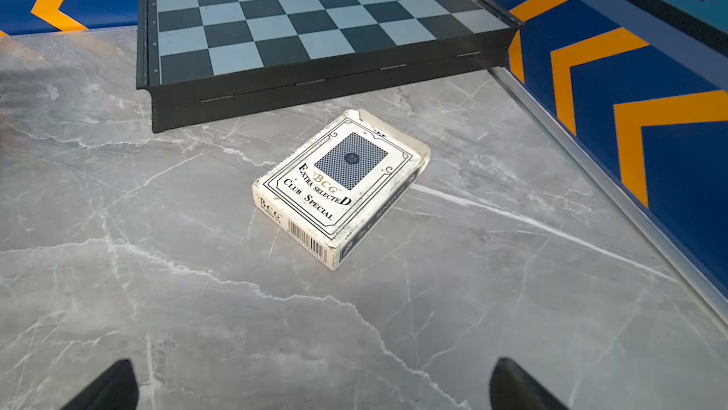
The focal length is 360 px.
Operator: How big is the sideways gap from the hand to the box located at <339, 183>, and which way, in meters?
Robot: 0.015 metres right
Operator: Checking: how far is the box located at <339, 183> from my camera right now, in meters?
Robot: about 0.214 metres
